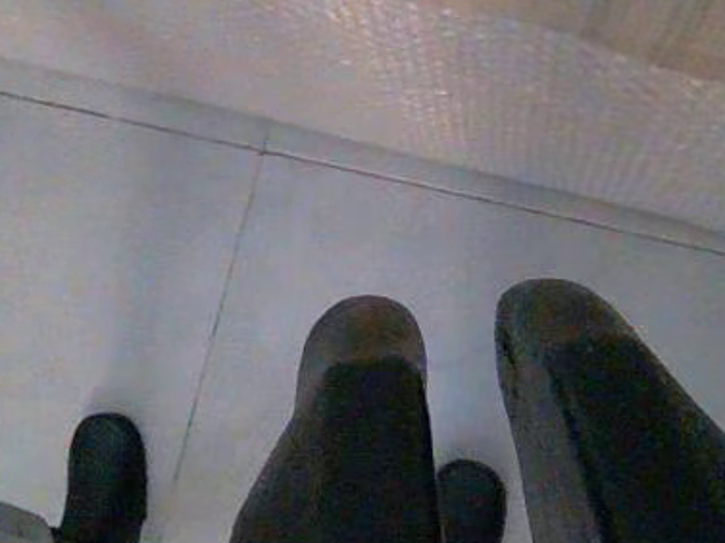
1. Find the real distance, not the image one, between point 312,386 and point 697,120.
~38.8cm
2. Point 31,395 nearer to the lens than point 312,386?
no
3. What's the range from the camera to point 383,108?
~54.8cm
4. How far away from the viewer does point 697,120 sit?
~40.8cm
